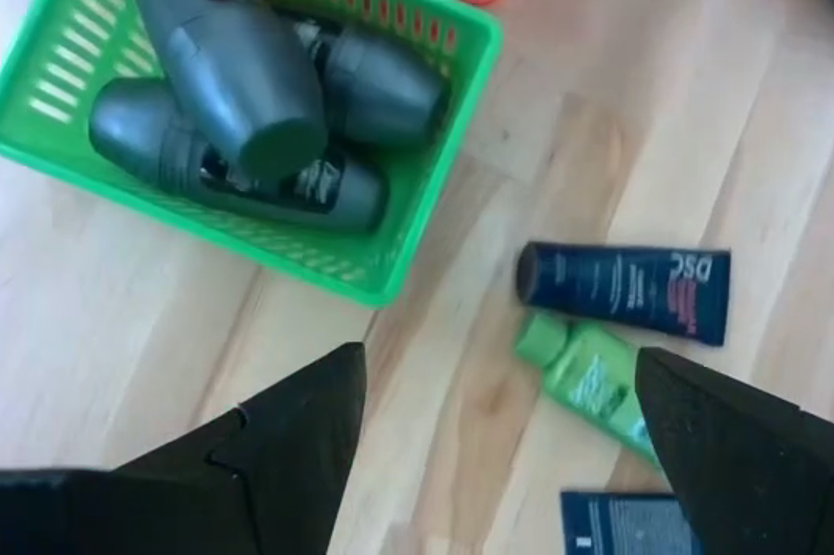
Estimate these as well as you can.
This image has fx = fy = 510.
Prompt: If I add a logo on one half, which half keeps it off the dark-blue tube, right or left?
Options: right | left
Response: left

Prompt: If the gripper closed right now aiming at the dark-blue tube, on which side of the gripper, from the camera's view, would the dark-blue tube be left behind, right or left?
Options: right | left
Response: right

